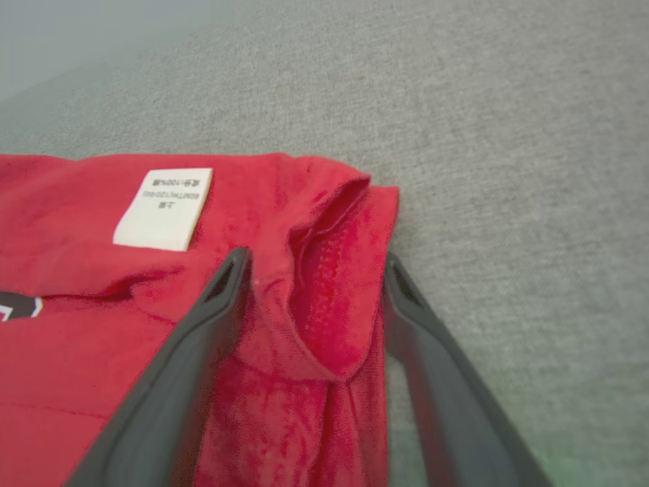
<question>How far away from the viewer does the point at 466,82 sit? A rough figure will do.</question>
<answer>The z-distance from the camera to the point at 466,82 is 13 cm.</answer>
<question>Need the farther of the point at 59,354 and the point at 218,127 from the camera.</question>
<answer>In this photo, of the point at 59,354 and the point at 218,127, the more distant one is the point at 218,127.</answer>
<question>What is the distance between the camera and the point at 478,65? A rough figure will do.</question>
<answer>The distance between the camera and the point at 478,65 comes out to 13 cm.</answer>
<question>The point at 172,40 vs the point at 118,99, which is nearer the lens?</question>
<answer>Of the point at 172,40 and the point at 118,99, the one in front from the camera's view is the point at 118,99.</answer>
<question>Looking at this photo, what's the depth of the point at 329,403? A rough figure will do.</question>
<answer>From where the picture was taken, the point at 329,403 is about 8 cm away.</answer>
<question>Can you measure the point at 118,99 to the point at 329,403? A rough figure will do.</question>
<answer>The vector from the point at 118,99 to the point at 329,403 has a length of 23 cm.</answer>
